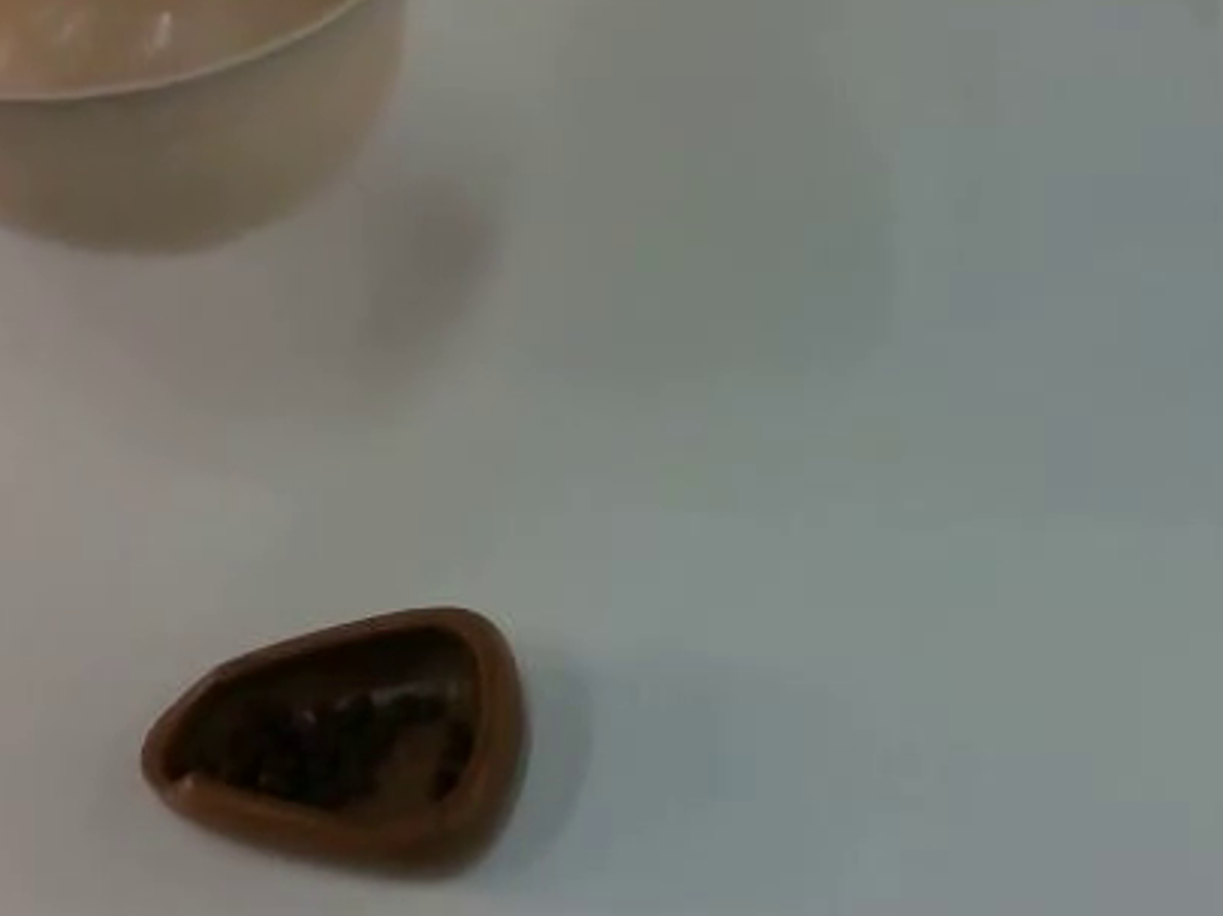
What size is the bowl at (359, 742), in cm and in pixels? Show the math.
Physical span ≈ 9.5 cm
Edge pixels: (149, 739), (525, 739)
Apparent span = 525 - 149 = 376 px
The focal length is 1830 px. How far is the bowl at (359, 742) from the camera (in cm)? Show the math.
Distance from the camera = focal length × physical span / apparent span = 1830 × 9.5 / 376 = 46.2 cm
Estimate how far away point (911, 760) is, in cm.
47.1
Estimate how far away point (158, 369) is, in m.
0.585
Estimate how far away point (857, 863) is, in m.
0.452
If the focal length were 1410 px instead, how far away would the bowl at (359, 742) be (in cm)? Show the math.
Distance from the camera = focal length × physical span / apparent span = 1410 × 9.5 / 376 = 35.6 cm
